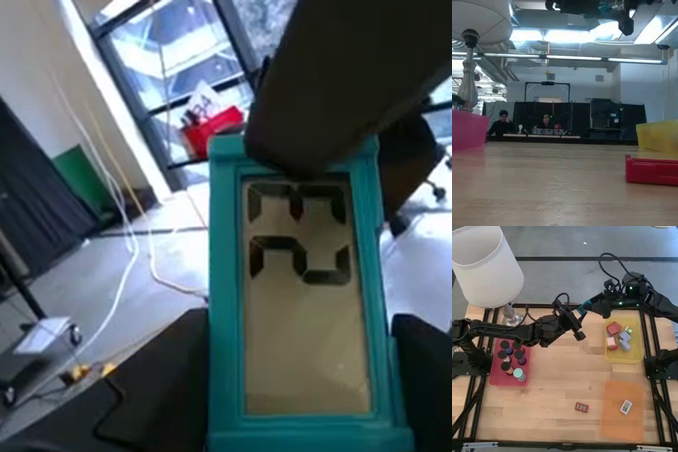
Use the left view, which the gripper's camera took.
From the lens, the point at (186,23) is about 14.0 feet away.
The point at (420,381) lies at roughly 0.3 feet from the camera.
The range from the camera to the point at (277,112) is 0.3 feet.
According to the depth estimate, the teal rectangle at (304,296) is 0.3 feet from the camera.
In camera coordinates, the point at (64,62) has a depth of 16.3 feet.
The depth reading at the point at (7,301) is 14.2 feet.
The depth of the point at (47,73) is 16.1 feet.
